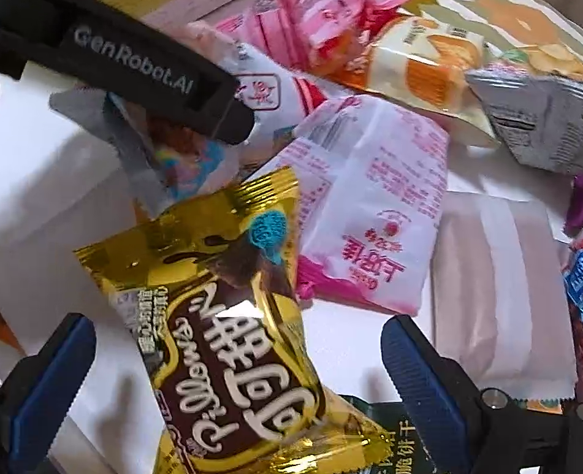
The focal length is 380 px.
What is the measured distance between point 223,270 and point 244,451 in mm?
53

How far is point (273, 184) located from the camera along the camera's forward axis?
0.13m

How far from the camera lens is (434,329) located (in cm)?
15.6

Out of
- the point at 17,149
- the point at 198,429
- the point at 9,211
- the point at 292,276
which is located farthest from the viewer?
the point at 17,149

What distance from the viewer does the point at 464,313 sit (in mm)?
138

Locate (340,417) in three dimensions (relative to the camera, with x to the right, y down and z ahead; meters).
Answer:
(0.016, 0.052, 0.101)

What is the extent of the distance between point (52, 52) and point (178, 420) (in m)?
0.10

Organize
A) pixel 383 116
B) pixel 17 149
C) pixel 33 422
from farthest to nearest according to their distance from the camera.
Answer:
pixel 17 149, pixel 383 116, pixel 33 422

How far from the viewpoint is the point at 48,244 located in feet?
0.53

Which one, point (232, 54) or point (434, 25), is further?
point (434, 25)

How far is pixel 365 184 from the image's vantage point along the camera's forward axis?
0.15m

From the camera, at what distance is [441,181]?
15.8 cm

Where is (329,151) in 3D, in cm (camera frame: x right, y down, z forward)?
(1.6, -3.4, 14.8)

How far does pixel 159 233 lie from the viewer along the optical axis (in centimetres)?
12.7

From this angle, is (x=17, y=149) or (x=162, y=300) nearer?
(x=162, y=300)

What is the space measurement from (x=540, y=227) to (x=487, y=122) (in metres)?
0.06

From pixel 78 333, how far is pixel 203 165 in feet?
0.23

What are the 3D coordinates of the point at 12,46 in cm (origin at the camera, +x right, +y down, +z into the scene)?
(-5.3, -3.7, 5.1)

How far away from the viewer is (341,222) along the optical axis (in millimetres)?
152

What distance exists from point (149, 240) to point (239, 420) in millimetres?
69

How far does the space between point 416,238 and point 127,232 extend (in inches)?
4.57

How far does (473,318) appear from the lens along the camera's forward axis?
13.3 cm

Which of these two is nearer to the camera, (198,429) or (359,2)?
(198,429)
